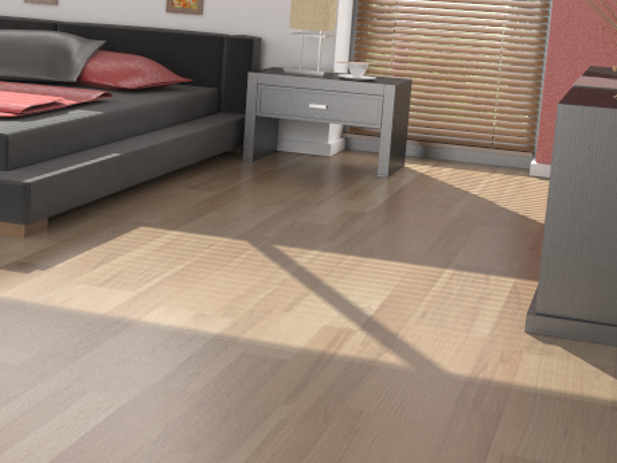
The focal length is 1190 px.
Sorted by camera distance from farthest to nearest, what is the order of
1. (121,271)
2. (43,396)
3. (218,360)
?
1. (121,271)
2. (218,360)
3. (43,396)

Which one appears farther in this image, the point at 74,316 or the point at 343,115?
the point at 343,115

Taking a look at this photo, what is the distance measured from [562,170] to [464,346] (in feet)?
1.72

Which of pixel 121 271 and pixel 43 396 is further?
pixel 121 271

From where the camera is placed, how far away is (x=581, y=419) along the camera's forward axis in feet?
8.57

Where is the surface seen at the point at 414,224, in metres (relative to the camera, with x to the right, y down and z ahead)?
(0.39, -0.03, 4.50)

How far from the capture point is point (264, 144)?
5.79 metres

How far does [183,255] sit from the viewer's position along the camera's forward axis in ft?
12.3

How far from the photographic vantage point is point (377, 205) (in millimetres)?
4807

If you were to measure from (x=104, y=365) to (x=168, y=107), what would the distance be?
2.70 metres

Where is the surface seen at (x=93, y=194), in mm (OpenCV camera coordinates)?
(-767, -131, 4206)

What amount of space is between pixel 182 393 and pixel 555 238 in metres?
1.15

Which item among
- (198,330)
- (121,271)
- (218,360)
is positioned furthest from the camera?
(121,271)

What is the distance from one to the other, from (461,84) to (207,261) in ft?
8.92

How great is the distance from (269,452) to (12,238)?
69.9 inches

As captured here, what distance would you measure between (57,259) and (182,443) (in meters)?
1.42

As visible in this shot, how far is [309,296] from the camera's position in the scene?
339 centimetres

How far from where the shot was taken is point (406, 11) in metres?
6.03

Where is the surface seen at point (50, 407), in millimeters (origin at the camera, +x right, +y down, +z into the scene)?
(-524, 357, 2406)

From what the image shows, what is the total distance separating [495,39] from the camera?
5.94 metres

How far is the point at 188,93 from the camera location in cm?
552

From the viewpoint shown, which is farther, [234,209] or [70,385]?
[234,209]

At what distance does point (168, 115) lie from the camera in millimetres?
5250
